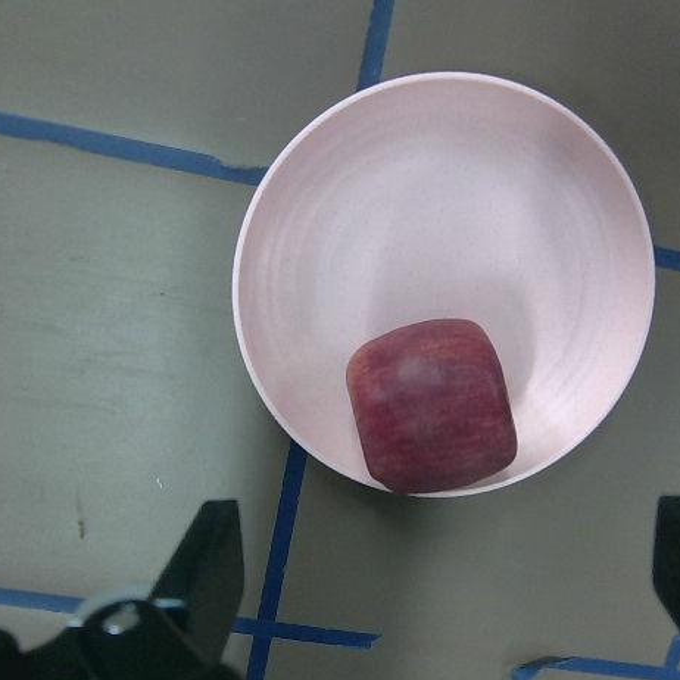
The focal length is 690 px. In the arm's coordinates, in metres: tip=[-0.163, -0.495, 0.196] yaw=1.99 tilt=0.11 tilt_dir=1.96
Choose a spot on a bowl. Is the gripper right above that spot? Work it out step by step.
Bowl: at (448, 192)
Spot straight below the gripper: (395, 380)
Offset right in the picture ≈ 0.032 m
Offset up in the picture ≈ 0.077 m
Picture right, in the arm's axes = (cos(yaw), sin(yaw)) = (cos(1.99), sin(1.99)) = (-0.407, 0.913)
Picture up, in the arm's axes = (-sin(yaw), cos(yaw)) = (-0.913, -0.407)
Move = offset right × picture right + offset up × picture up = 0.032 × (-0.407, 0.913) + 0.077 × (-0.913, -0.407) = (-0.083, -0.002) m
Goal = tip + move = (-0.163, -0.495) + (-0.083, -0.002) = (-0.246, -0.497) m
Length of the move = √((-0.083)² + (-0.002)²) = 0.083 m
Lined up (within 0.02 m)? 0.083 ≥ 0.02, so no
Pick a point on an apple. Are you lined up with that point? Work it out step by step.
Apple: at (429, 393)
Spot straight below the gripper: (395, 380)
Offset right in the picture ≈ 0.013 m
Offset up in the picture ≈ -0.005 m
Picture right, in the arm's axes = (cos(yaw), sin(yaw)) = (cos(1.99), sin(1.99)) = (-0.407, 0.913)
Picture up, in the arm's axes = (-sin(yaw), cos(yaw)) = (-0.913, -0.407)
Move = offset right × picture right + offset up × picture up = 0.013 × (-0.407, 0.913) + (-0.005) × (-0.913, -0.407) = (-0.001, 0.014) m
Goal = tip + move = (-0.163, -0.495) + (-0.001, 0.014) = (-0.164, -0.481) m
Length of the move = √((-0.001)² + 0.014²) = 0.014 m
Lined up (within 0.02 m)? 0.014 < 0.02, so yes
